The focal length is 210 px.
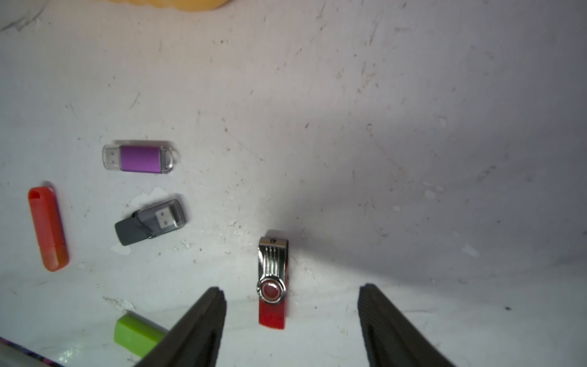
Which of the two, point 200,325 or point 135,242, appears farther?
point 135,242

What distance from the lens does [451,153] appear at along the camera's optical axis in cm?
10.9

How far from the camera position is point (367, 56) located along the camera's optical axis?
0.111m

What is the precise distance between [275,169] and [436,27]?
109mm

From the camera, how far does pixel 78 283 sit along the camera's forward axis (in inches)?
6.85

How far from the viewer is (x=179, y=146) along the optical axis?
0.139m

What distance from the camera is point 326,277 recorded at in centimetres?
13.1

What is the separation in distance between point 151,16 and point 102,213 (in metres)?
0.138

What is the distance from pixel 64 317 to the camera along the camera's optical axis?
0.182 meters

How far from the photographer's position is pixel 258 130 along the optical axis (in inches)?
5.02

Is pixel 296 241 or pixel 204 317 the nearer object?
pixel 204 317

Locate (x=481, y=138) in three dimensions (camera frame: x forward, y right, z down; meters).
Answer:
(0.106, 0.099, -0.020)

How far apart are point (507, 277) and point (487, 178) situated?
5.2 cm

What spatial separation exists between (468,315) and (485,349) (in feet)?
0.070

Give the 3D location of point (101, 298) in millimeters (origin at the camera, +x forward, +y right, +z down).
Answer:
(171, -157, 92)

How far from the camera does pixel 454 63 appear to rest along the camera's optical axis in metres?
0.104
